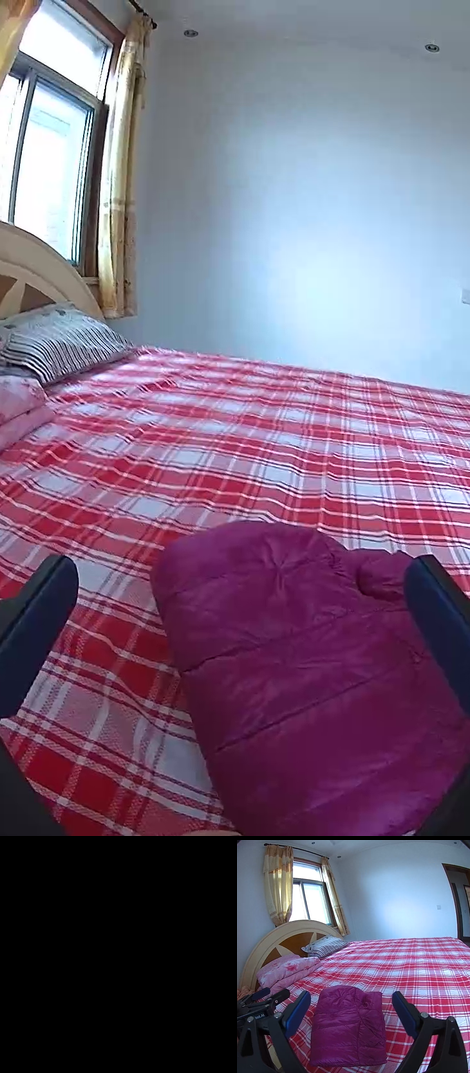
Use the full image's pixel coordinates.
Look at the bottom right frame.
Depth of the bed at <416, 976> from the viewer? In m, please. -> 0.514 metres
Between pixel <292, 941> and the folded pink quilt at <289, 971>, what's closest to the camera? -> the folded pink quilt at <289, 971>
Where along the depth axis is the striped pillow at <326, 946>, counting from the camera? In m, please. -> 1.376 metres
Can you tell me whether pixel <330, 944> or pixel <354, 1027> is closer to the camera? -> pixel <354, 1027>
Is the headboard at <296, 940> further back in the scene than pixel <300, 1031>? Reply YES or NO. -> YES
